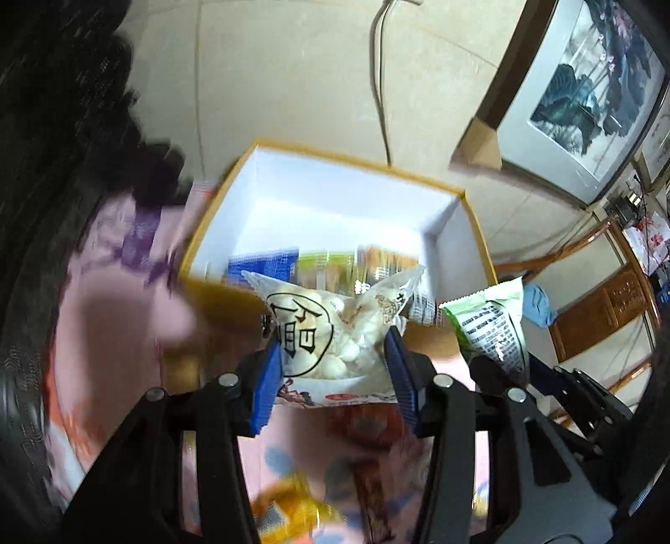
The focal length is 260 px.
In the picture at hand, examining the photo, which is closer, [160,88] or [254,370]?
[254,370]

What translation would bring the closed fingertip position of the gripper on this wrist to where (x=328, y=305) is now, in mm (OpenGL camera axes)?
(-2, 18, 19)

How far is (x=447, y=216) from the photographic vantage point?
15.17 inches

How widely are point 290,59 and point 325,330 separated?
358 millimetres

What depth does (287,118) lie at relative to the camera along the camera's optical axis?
1.153ft

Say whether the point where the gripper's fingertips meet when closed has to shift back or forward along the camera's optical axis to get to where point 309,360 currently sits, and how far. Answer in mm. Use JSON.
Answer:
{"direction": "back", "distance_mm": 31}

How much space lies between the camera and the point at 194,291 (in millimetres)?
207

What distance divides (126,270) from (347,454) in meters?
0.376

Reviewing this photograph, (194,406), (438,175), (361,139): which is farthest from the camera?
(438,175)

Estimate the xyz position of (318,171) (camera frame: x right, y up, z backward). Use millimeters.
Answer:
(-23, 134, -347)

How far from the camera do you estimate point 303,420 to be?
242mm

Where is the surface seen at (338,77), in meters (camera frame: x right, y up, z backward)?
(0.006, 0.274, -0.302)

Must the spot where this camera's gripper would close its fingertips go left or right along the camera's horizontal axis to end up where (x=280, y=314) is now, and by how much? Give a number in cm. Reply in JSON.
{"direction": "left", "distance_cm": 2.3}

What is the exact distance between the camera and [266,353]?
91 mm

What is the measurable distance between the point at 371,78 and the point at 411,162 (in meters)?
0.188

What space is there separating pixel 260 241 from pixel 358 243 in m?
0.147

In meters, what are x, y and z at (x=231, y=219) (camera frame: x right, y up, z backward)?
(-0.126, 0.057, -0.295)

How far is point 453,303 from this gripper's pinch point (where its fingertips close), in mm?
73

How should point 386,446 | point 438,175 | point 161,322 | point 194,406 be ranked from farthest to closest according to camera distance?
point 438,175 → point 161,322 → point 386,446 → point 194,406

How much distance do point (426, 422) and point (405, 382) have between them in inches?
0.70

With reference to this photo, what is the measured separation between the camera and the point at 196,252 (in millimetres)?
206

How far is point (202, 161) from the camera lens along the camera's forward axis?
0.387 meters

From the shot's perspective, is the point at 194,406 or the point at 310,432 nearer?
the point at 194,406

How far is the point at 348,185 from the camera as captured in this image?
0.365 metres

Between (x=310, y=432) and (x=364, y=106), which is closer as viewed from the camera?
(x=310, y=432)

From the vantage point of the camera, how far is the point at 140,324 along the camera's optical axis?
9.93 inches

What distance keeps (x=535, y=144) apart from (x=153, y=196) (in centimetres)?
72.0
